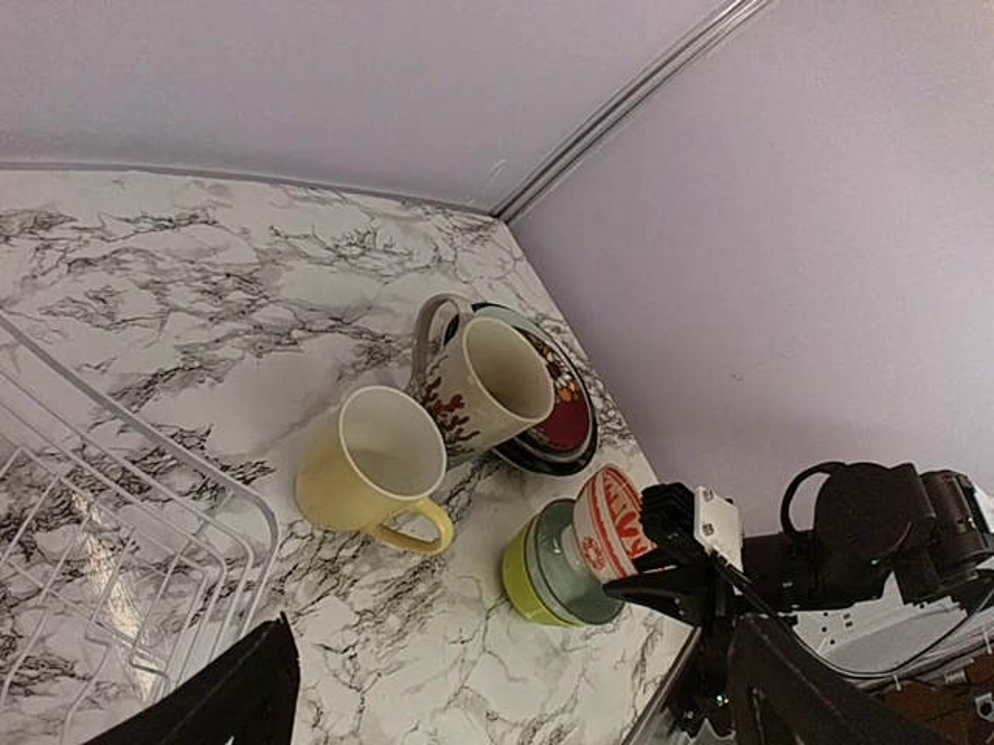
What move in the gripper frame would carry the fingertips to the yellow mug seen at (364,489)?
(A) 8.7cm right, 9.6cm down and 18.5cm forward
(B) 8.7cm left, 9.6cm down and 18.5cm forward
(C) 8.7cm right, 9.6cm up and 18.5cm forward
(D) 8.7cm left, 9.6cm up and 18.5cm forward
B
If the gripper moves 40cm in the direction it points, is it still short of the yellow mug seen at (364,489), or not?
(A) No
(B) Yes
A
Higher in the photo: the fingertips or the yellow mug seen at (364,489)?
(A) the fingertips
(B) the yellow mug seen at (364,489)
B
